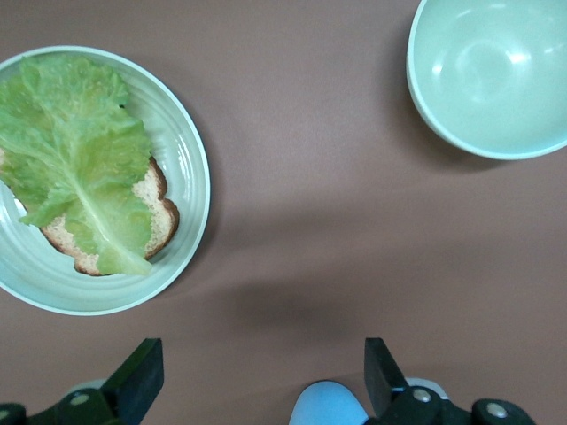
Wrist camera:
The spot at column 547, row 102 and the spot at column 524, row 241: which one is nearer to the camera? the spot at column 547, row 102
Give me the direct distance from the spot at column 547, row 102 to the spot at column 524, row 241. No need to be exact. 108 mm
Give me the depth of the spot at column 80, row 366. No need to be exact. 297 mm
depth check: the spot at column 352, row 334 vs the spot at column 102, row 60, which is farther the spot at column 352, row 334
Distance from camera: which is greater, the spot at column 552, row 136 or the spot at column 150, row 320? the spot at column 150, row 320
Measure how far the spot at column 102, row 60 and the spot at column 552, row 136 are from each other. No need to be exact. 315 mm
